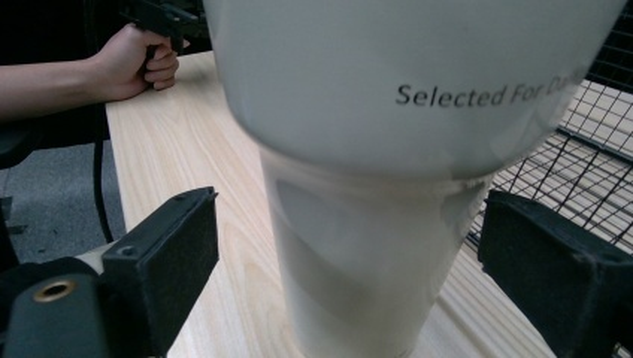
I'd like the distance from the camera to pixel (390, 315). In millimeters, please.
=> Approximately 123 mm
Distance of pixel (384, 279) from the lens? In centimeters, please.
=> Approximately 10.6 cm
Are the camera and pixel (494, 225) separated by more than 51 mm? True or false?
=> True
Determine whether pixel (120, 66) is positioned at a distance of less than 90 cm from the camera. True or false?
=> True
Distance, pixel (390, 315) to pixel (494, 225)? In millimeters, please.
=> Approximately 57 mm
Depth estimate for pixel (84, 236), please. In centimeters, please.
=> Approximately 108.0 cm
